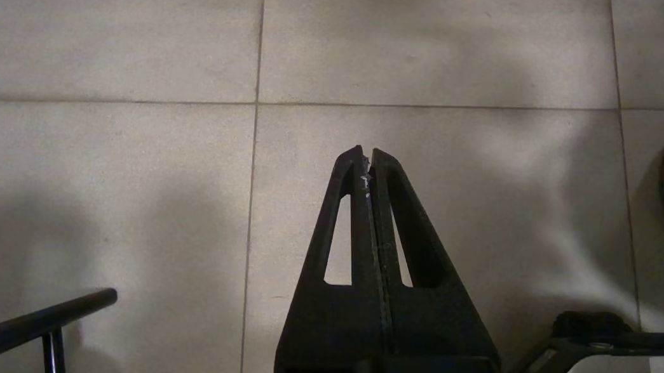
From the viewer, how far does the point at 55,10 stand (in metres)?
0.707

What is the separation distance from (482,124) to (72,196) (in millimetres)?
672

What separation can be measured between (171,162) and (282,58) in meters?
0.248

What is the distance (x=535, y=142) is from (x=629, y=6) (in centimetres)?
28.5

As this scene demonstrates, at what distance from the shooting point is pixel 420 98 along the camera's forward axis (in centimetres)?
67.7

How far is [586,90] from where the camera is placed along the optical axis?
671 millimetres

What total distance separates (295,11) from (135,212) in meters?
0.422

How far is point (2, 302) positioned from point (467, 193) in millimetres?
756

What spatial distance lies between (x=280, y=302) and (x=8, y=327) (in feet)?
1.089

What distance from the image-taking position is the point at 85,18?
0.704 meters

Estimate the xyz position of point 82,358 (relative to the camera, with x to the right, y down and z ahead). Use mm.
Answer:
(-384, 265, 639)

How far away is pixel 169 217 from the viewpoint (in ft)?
2.173

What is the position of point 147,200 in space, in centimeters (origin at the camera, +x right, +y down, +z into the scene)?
(-29.6, 2.2, 66.6)

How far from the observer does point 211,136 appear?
2.221ft

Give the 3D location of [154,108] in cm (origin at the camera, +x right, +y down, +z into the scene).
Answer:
(-29.4, -13.0, 68.4)

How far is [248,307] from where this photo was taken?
25.27 inches

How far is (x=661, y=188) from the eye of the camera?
64.3cm

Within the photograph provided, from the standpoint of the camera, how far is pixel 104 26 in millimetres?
702
